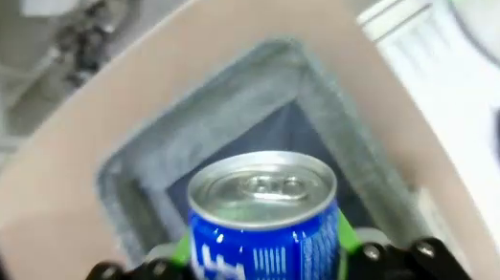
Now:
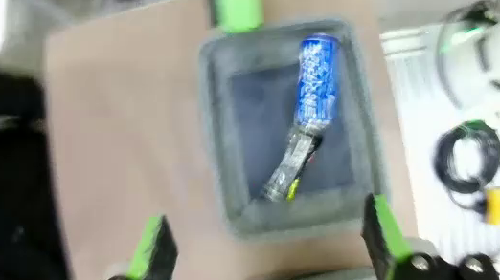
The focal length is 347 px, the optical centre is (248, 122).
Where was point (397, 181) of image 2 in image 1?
[466, 233]
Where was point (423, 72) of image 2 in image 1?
[441, 38]
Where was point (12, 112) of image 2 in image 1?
out of view
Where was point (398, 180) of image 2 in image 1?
[467, 231]
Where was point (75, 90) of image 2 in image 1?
[24, 250]
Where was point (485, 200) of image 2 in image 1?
out of view
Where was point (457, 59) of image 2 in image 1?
out of view
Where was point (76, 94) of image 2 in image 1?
[26, 254]
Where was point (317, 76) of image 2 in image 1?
hidden
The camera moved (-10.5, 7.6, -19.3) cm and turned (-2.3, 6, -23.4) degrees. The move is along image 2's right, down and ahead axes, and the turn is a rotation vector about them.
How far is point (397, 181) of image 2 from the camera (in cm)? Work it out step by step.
Same point in image 1: (466, 233)
Lens distortion: too large to triangulate
Depth ≈ 49.8 cm
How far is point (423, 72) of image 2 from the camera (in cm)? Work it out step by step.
Same point in image 1: (441, 38)
Lens distortion: too large to triangulate
Depth ≈ 64.7 cm
